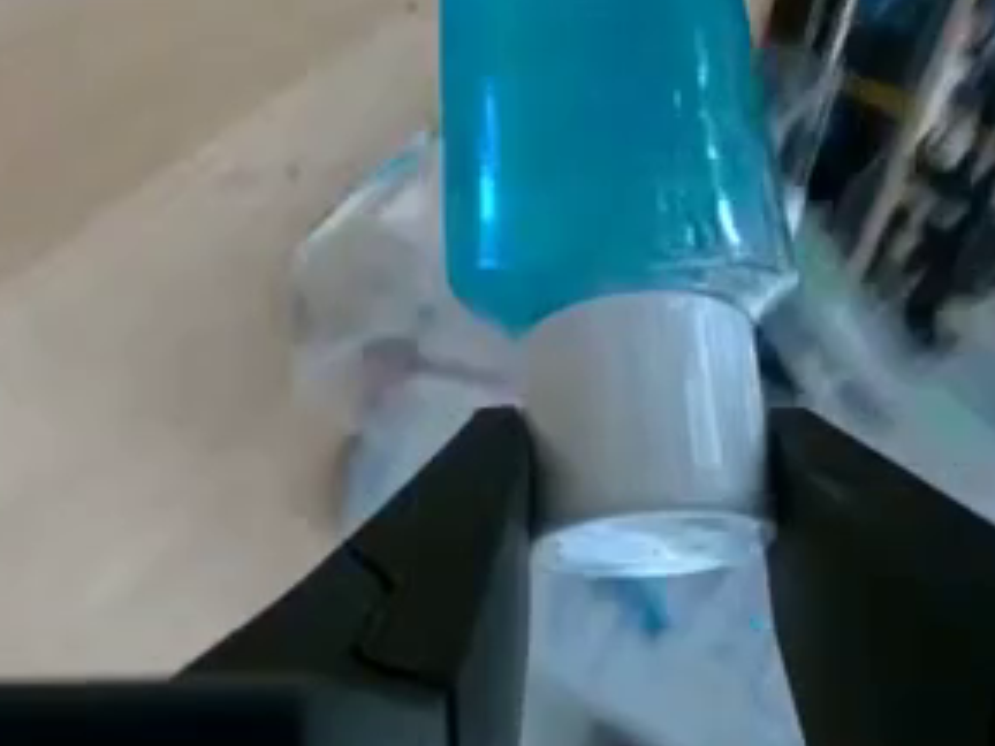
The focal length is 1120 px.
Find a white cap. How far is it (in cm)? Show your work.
Location: (640, 364)
Edge pixels: (634, 293), (659, 575)
Apparent size = √((659 - 634)² + (575 - 293)²) = 283 px
Physical size ≈ 2.6 cm
Depth = focal length · physical size / apparent size = 1120 · 2.6 / 283 = 10.3 cm
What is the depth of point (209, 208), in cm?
23.9
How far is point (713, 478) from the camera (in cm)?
9.5
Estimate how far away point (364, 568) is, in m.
0.071
